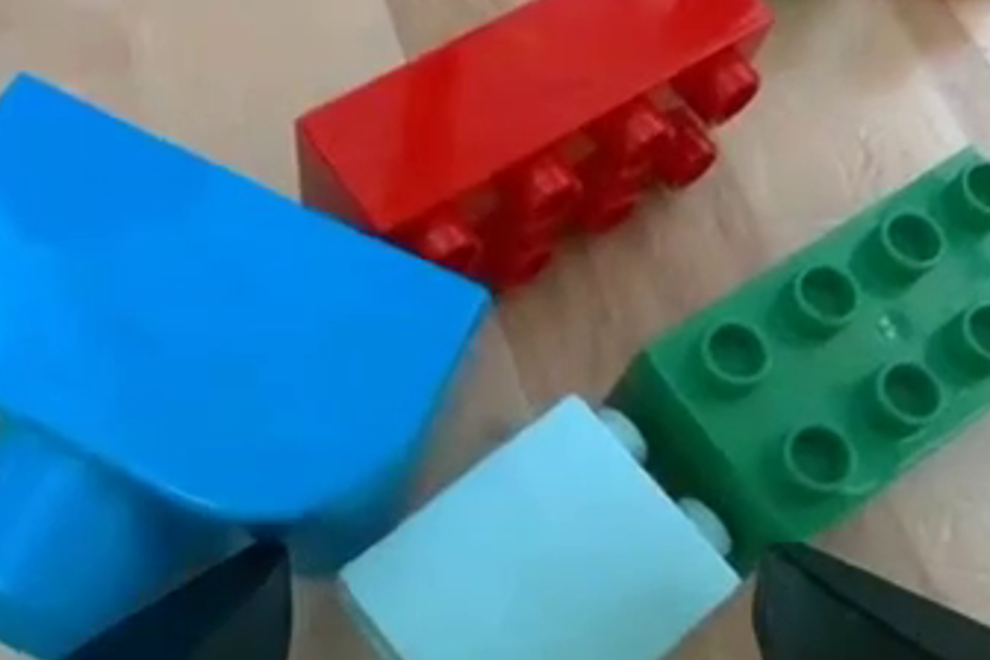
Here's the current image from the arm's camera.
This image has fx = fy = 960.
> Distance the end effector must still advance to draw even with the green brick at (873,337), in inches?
1.0 inches.
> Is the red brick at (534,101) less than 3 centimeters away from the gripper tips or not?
Nope.
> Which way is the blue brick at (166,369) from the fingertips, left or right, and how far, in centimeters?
4.0 centimeters left.
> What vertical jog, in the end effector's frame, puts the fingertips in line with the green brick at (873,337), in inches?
0.9 inches up.
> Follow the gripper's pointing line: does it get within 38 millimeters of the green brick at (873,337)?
Nope.
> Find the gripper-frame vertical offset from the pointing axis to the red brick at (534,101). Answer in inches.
2.1 inches up.
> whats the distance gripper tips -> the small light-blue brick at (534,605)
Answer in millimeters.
3 millimeters.
